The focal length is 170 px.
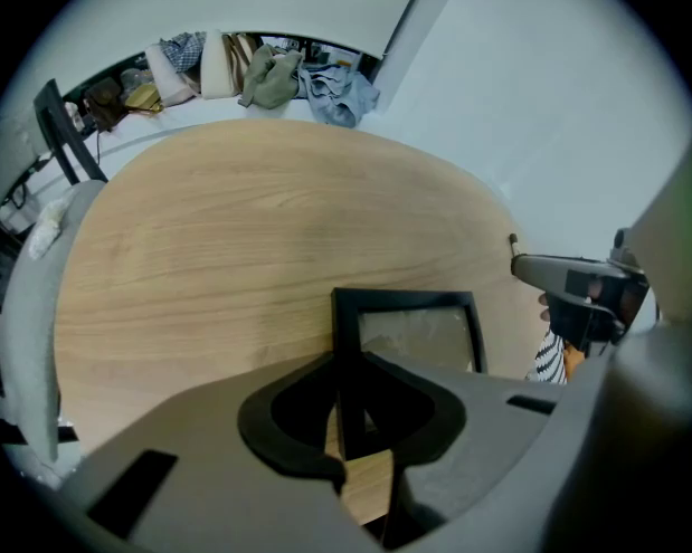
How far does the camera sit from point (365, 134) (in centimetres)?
26.3

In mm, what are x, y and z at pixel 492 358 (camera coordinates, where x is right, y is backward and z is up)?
(173, -153, -98)

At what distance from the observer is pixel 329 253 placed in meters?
0.141

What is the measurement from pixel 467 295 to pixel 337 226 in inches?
5.86

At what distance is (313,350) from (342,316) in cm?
3.0

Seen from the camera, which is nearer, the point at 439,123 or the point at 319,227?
the point at 319,227

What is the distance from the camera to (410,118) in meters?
0.552

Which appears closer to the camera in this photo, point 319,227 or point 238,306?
point 238,306

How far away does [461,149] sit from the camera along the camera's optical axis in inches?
27.94

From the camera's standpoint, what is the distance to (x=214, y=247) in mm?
113

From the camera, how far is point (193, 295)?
0.096 meters

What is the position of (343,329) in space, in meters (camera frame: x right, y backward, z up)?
(-0.002, -0.114, -0.036)

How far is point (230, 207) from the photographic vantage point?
12.9 centimetres

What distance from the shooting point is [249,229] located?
0.127 meters

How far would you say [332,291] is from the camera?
0.121 meters

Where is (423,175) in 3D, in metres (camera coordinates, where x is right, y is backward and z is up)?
(0.138, -0.260, 0.180)

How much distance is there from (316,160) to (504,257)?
0.371 m

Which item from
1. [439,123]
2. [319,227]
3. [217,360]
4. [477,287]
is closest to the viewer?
[217,360]

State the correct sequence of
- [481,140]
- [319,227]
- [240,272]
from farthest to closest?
[481,140]
[319,227]
[240,272]

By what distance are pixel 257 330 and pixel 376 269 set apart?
105 mm

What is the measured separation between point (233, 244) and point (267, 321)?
0.222ft

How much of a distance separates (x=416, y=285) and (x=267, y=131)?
0.955ft

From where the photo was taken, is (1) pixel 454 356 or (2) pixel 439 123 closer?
(1) pixel 454 356
